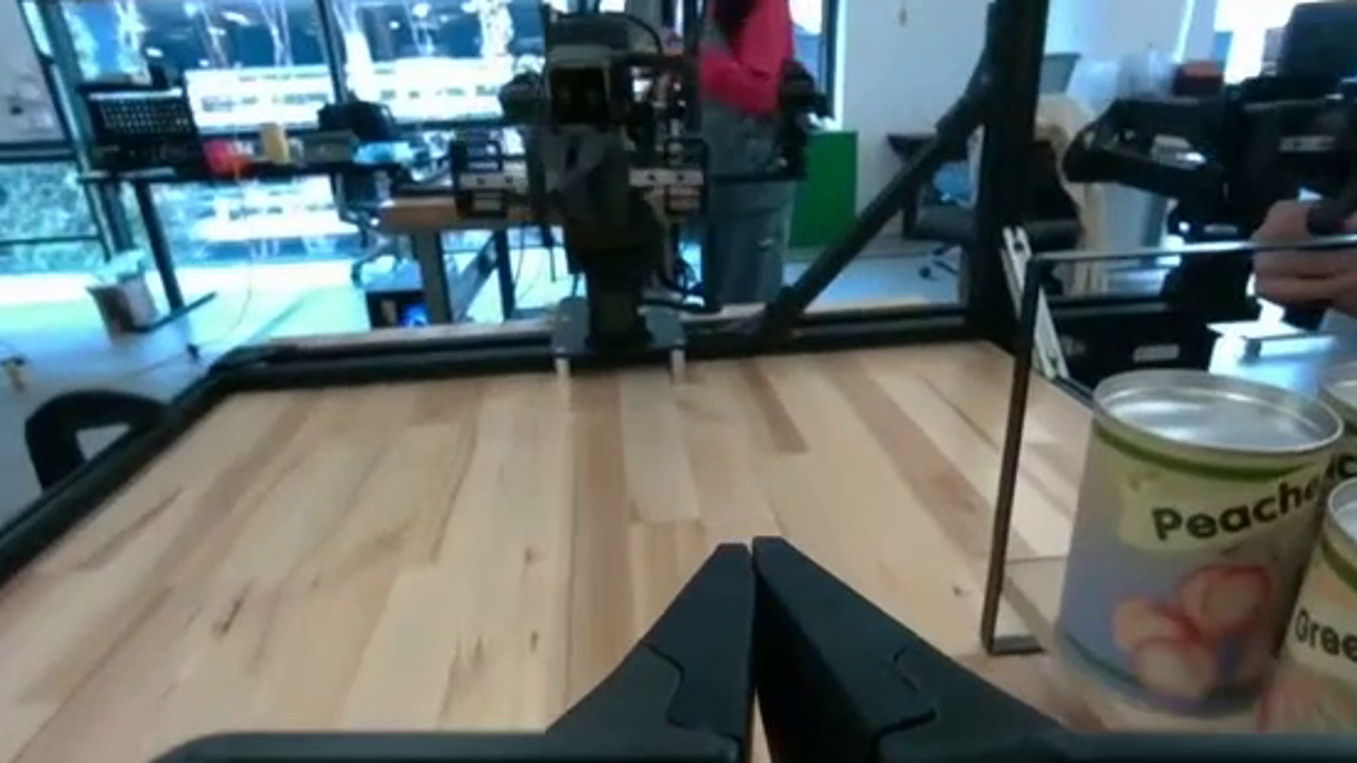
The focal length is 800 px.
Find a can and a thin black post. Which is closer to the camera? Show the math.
Can: at (1210, 455), depth ≈ 22.9 cm
Thin black post: at (1017, 30), depth ≈ 67.5 cm
Depths: 22.9 < 67.5
Closer: can
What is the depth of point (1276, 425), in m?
0.242
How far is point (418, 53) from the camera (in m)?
3.593
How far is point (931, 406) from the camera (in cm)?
63.2
